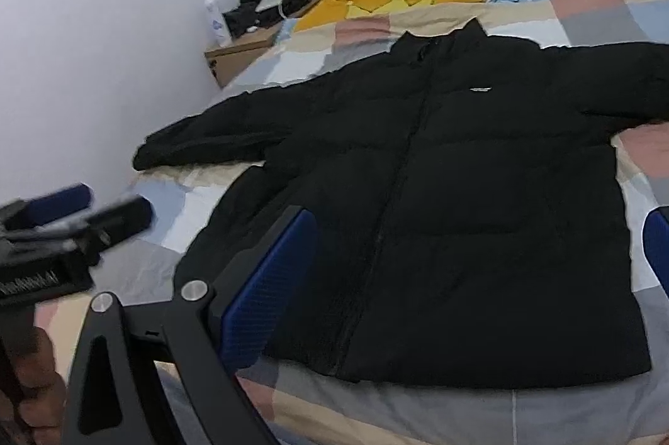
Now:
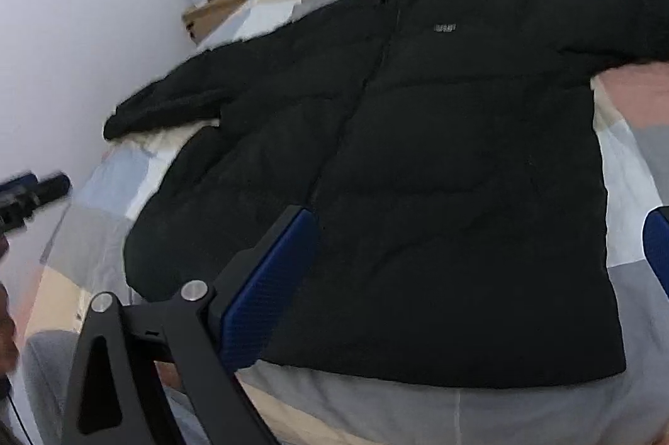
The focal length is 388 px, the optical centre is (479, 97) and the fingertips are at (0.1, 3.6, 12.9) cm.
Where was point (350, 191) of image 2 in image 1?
[411, 231]
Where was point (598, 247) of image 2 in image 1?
[625, 276]
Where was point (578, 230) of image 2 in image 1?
[607, 263]
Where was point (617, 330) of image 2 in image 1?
[643, 339]
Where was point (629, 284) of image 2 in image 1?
[651, 304]
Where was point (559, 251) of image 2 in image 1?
[596, 277]
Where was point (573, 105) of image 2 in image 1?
[598, 161]
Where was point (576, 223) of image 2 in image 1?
[606, 257]
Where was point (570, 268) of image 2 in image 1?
[602, 292]
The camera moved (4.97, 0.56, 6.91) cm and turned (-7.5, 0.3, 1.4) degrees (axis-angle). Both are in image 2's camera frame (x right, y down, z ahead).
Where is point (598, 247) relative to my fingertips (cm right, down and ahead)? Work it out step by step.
Same point in image 1: (625, 276)
Lens distortion: too large to triangulate
Depth by eye ≈ 25.1 cm
Right of the camera ≈ 8.4 cm
Down from the camera ≈ 10.7 cm
Offset = (right, down, depth) - fingertips = (8.4, 10.7, 25.1) - (0.1, 3.6, 12.9) = (8.3, 7.1, 12.2) cm
Would the fingertips close on that exact spot? no
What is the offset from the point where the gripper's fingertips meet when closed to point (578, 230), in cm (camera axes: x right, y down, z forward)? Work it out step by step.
Same point in image 1: (607, 263)
Lens distortion: too large to triangulate
Depth by eye ≈ 26.5 cm
Right of the camera ≈ 7.2 cm
Down from the camera ≈ 9.8 cm
Offset = (right, down, depth) - fingertips = (7.2, 9.8, 26.5) - (0.1, 3.6, 12.9) = (7.1, 6.2, 13.6) cm
Would the fingertips close on that exact spot? no
